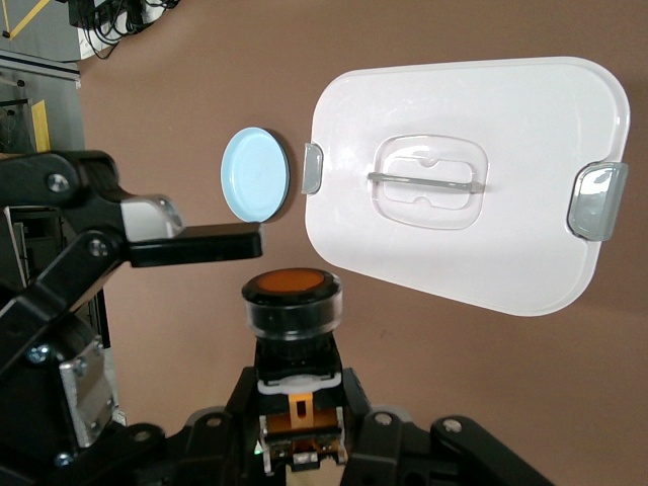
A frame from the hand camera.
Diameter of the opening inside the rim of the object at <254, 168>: 161 mm
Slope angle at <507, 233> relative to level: 1°
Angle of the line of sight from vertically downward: 38°
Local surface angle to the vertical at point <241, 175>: 89°
